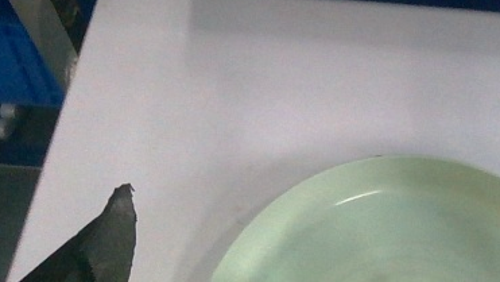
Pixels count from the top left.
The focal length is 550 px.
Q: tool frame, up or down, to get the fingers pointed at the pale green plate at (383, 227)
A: down
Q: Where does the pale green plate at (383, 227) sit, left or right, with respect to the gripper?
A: right
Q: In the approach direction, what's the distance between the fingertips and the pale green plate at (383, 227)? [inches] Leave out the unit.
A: 4.2
